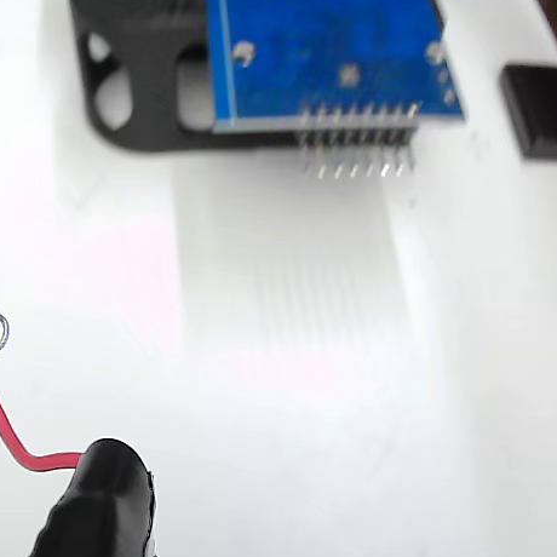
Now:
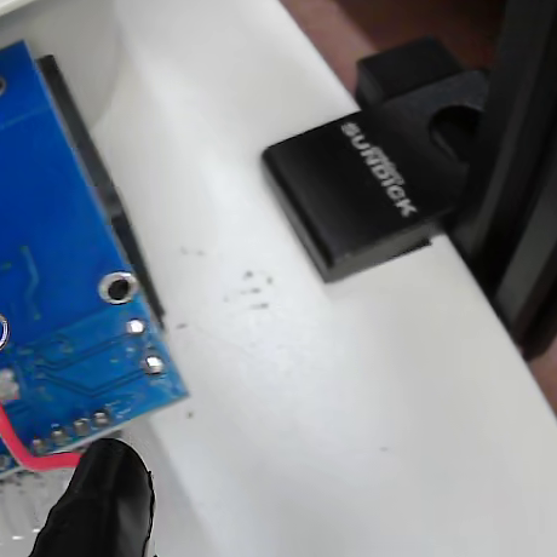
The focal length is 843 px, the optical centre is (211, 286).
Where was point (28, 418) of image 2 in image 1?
[363, 93]
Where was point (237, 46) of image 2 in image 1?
[498, 7]
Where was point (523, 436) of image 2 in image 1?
out of view
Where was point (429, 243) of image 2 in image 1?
out of view
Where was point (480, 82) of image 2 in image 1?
out of view
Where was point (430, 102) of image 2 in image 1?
out of view
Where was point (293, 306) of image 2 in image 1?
[499, 164]
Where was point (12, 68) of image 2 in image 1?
out of view
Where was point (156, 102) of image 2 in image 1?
hidden
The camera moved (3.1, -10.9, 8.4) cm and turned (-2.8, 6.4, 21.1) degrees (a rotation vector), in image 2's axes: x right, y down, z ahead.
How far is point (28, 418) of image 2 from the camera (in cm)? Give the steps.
Match in image 1: (363, 93)
Lens distortion: too large to triangulate
Estimated depth ≈ 17.0 cm
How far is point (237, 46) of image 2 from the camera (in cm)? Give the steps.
Match in image 1: (498, 7)
Lens distortion: too large to triangulate
Estimated depth ≈ 30.7 cm
